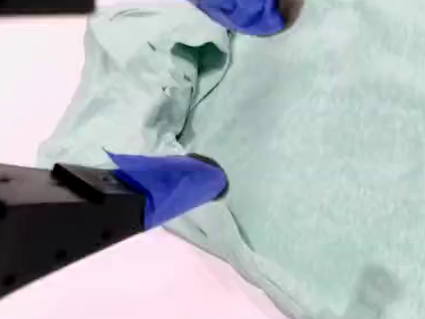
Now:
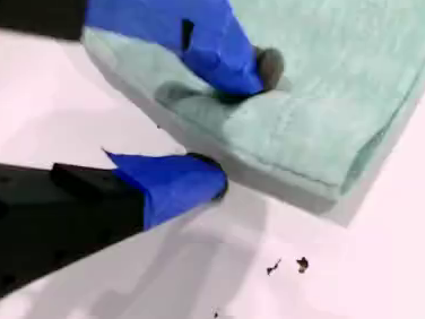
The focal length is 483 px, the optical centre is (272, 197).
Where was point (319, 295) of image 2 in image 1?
out of view
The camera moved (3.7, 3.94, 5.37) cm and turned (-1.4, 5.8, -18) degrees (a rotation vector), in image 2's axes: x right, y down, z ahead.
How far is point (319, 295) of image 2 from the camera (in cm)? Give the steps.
In image 1: out of view, so can't triangulate
Depth ≈ 11.2 cm
